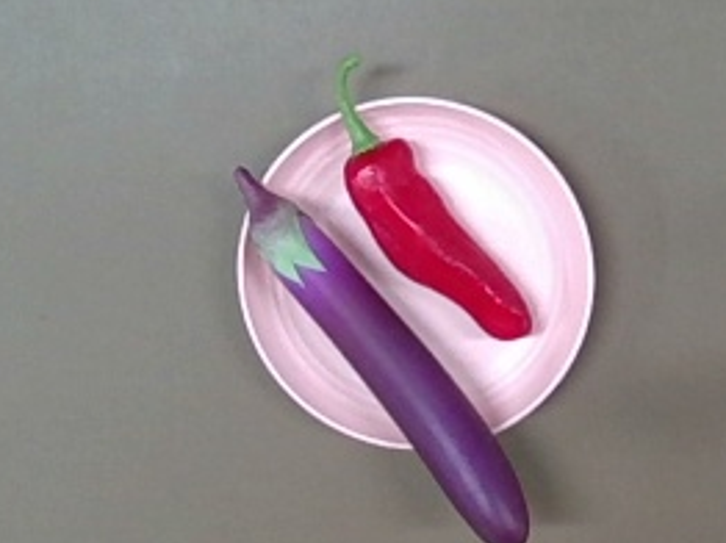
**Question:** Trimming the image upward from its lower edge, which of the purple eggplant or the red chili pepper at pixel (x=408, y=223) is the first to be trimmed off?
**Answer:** the purple eggplant

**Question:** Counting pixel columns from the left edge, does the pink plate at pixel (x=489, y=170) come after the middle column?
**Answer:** yes

